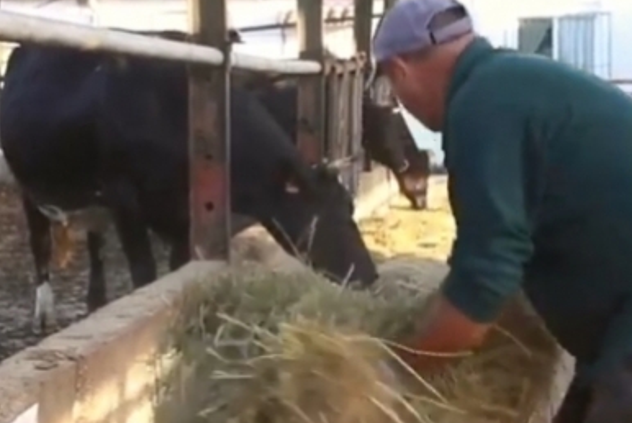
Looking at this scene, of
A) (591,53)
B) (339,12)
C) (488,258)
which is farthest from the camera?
(591,53)

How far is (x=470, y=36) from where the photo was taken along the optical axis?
13.9 feet

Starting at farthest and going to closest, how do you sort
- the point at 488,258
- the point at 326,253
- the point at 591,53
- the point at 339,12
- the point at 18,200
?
the point at 591,53
the point at 339,12
the point at 18,200
the point at 326,253
the point at 488,258

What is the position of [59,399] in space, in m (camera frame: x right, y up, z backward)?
(-0.80, -0.59, -5.48)

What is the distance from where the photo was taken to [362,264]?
997cm

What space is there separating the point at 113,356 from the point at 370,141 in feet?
38.5

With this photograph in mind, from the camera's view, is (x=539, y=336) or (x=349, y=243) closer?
(x=539, y=336)

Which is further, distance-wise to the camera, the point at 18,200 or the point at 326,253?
the point at 18,200

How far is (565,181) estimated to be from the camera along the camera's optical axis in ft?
13.2

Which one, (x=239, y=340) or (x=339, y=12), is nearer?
(x=239, y=340)

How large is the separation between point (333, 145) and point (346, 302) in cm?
858

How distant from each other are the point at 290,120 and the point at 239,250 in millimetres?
3839

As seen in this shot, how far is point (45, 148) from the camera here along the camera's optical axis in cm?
1090

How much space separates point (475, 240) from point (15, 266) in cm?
894

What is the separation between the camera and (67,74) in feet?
36.4

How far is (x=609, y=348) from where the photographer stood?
4048mm

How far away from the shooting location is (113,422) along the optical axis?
20.5 ft

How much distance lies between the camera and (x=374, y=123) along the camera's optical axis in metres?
17.9

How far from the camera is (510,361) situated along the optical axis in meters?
4.33

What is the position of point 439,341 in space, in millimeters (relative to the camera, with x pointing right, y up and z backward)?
(283, -298, -4066)

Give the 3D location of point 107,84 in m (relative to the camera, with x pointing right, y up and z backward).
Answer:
(-1.26, 0.77, -10.61)

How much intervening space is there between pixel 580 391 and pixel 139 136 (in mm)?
6371

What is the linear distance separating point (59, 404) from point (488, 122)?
2.10m
